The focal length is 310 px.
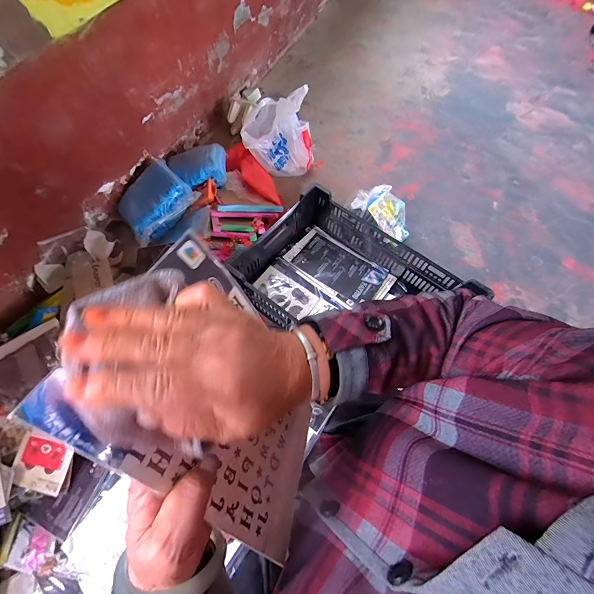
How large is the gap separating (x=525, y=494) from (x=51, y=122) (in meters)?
1.037

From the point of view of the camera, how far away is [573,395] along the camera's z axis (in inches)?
7.08

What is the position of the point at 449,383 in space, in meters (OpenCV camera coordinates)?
(0.128, 0.072, 0.260)

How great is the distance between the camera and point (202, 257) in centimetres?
25.6

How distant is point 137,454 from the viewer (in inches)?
7.22

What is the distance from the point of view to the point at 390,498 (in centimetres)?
24.0

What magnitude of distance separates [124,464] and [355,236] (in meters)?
0.928

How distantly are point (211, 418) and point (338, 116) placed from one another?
163.6 cm

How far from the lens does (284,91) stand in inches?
60.69

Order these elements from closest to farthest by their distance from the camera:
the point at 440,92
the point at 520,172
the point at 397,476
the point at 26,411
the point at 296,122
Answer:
the point at 26,411 → the point at 397,476 → the point at 296,122 → the point at 520,172 → the point at 440,92

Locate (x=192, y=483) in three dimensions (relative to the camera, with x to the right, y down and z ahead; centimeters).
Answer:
(-6.7, 11.9, 19.8)

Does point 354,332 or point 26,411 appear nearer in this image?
point 26,411

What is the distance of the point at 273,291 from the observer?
952mm

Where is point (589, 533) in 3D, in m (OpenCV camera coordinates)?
(0.126, 0.102, 0.133)

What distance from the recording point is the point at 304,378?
233 mm

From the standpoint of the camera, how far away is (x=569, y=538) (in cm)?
13.6

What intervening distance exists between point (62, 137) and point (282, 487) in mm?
930

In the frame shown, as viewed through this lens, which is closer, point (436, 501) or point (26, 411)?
point (26, 411)

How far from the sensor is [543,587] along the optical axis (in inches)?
5.27

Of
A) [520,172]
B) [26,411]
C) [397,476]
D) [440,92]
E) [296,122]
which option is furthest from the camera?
[440,92]

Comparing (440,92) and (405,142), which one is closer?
(405,142)

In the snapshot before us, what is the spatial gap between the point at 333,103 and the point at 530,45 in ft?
5.045

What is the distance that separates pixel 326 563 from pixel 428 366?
0.184 meters
